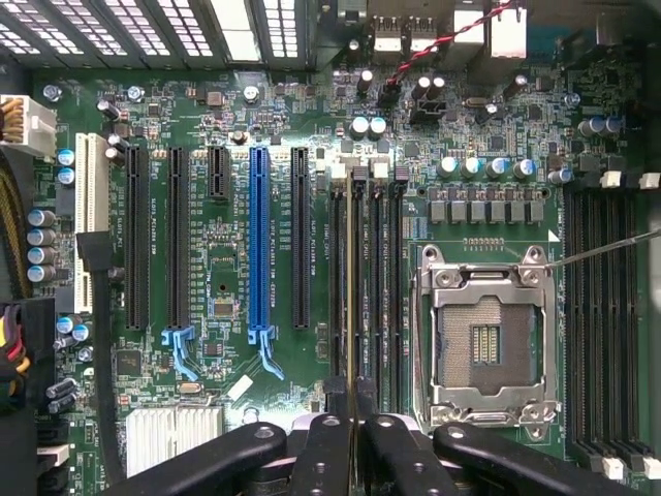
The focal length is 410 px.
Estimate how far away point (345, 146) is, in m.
0.210
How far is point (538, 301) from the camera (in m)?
0.209
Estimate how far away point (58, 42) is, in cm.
18.2
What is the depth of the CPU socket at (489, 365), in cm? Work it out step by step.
Actual span: about 8.3 cm
Opposite edges: (486, 263), (492, 426)
Span in the image = sqrt((492 - 486)^2 + (426 - 263)^2) = 163 px
Distance = focal length * actual span / span in the image = 410 * 8.3 / 163 = 20.9 cm
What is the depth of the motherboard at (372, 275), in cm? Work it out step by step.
Actual span: about 27.2 cm
Opposite edges: (35, 283), (566, 271)
Span in the image = sqrt((566 - 35)^2 + (283 - 271)^2) = 531 px
Distance = focal length * actual span / span in the image = 410 * 27.2 / 531 = 21.0 cm
